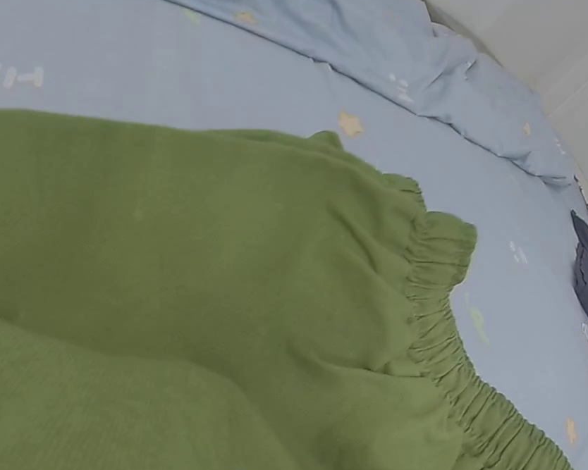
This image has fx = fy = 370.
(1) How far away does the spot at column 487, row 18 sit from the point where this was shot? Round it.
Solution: 151 centimetres.
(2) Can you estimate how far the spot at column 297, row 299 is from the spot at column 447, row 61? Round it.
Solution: Close to 63 centimetres.
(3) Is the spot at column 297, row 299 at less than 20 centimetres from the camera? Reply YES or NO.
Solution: YES.
